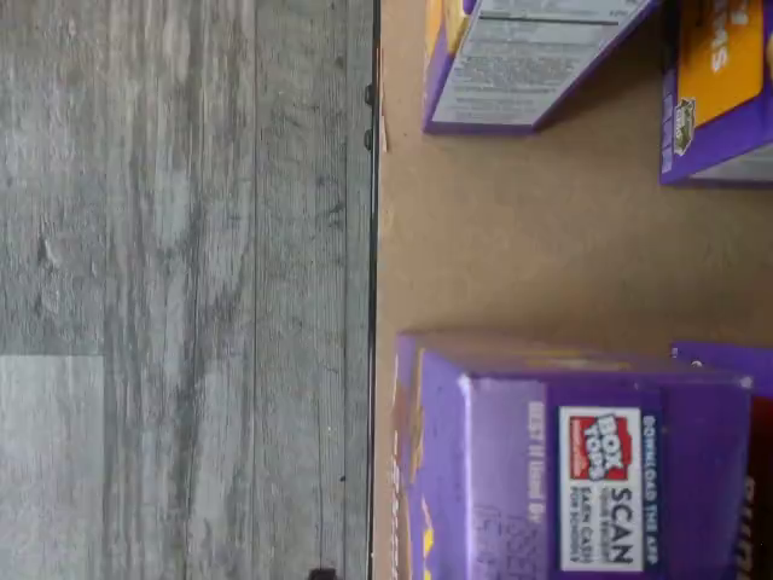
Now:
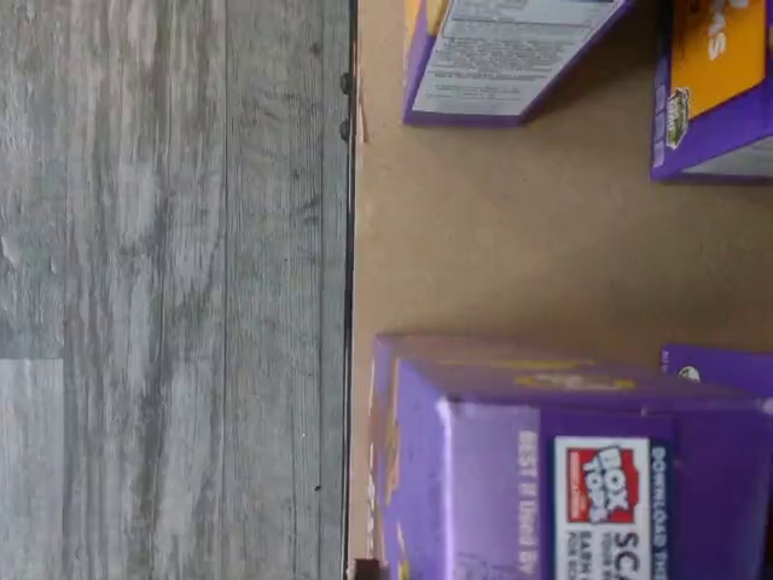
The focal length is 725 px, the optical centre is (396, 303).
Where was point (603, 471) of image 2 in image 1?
[601, 436]
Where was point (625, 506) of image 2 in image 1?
[619, 466]
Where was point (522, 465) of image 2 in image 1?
[531, 431]
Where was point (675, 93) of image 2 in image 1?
[682, 103]
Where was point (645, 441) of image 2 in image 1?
[637, 411]
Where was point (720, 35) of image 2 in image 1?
[722, 49]
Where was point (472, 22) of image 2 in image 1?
[488, 42]
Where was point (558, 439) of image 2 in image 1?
[562, 408]
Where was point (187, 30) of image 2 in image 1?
[219, 46]
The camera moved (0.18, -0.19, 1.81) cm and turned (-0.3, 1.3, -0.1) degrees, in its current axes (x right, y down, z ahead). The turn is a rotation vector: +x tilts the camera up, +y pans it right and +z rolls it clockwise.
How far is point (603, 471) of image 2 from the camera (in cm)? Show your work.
Match in image 1: (601, 436)
Lens distortion: small
Without the rotation = (601, 436) rotated by (0.3, -1.3, 0.1) degrees = (583, 432)
Disparity in y = 432 − 471 = -39 px
Pixels from centre = 432 − 303 = 129 px
Depth = (focal length × move down − pixels from centre × move ahead) / disparity = (725 × (-0.19) − 129 × 1.81) / (-39) = (-137.75 − 233.49) / (-39) = -371.24 / (-39) = 9.5 cm
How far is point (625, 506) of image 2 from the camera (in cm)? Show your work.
Match in image 1: (619, 466)
Lens distortion: small
Without the rotation = (619, 466) rotated by (0.3, -1.3, 0.1) degrees = (601, 461)
Disparity in y = 461 − 506 = -45 px
Pixels from centre = 461 − 303 = 158 px
Depth = (focal length × move down − pixels from centre × move ahead) / disparity = (725 × (-0.19) − 158 × 1.81) / (-45) = (-137.75 − 285.98) / (-45) = -423.73 / (-45) = 9.4 cm
